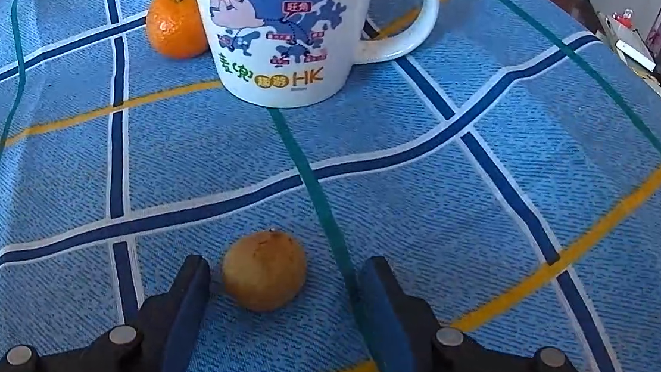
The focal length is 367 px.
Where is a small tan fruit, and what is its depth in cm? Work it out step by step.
Position in the image: (264, 270)
Opposite edges: (223, 284), (305, 257)
Apparent size = √((305 − 223)² + (284 − 257)²) = 86 px
Real size ≈ 2.7 cm
Distance = focal length × real size / apparent size = 367 × 2.7 / 86 = 11.5 cm
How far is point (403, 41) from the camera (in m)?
0.173
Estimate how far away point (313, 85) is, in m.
0.172
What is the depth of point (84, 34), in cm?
21.5
